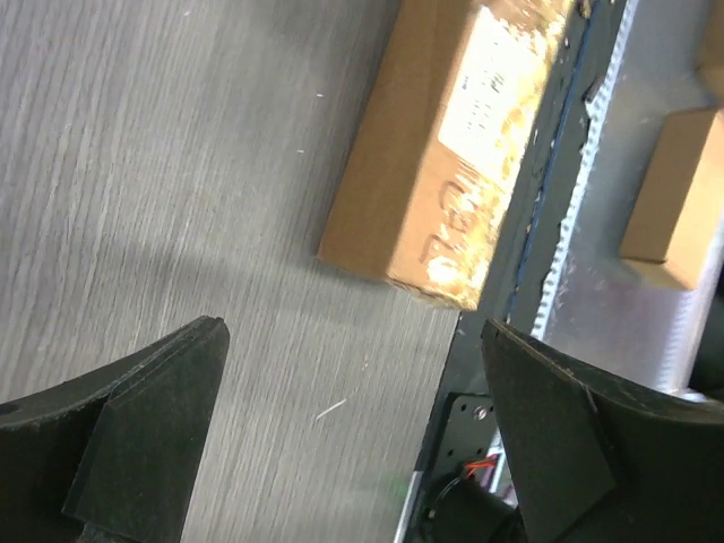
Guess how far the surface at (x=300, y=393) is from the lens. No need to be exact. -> Depth: 29 centimeters.
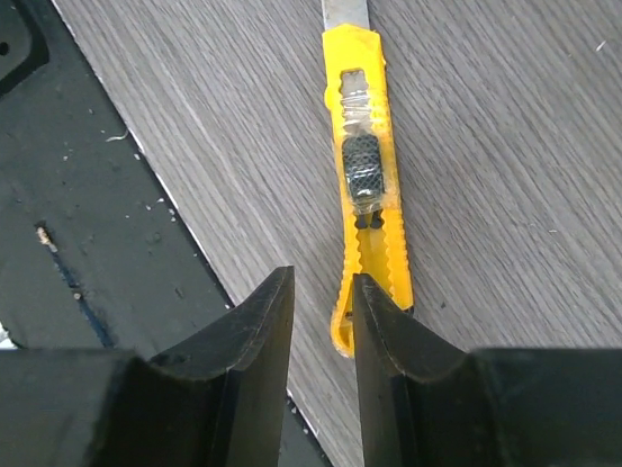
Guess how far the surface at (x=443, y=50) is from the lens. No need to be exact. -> Depth: 17 centimeters.
